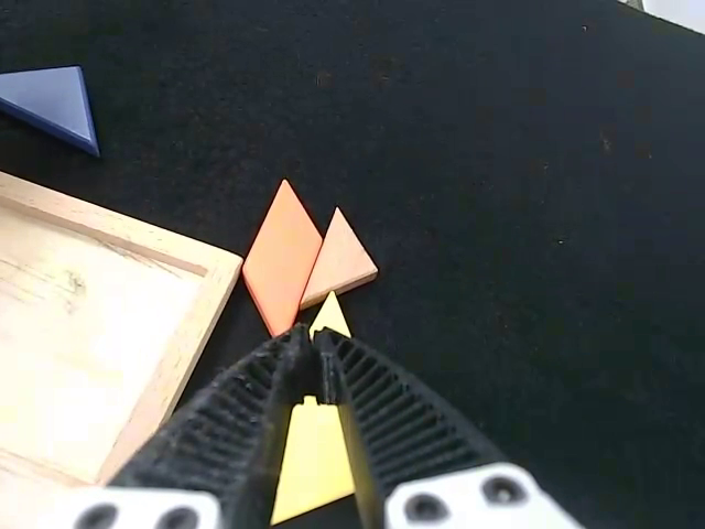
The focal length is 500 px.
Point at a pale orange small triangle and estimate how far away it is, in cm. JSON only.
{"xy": [344, 267], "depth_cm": 19.0}
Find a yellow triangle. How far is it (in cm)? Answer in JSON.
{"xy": [314, 478], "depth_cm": 15.6}
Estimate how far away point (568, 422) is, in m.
0.185
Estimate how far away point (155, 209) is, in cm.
19.5
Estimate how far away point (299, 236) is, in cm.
19.4
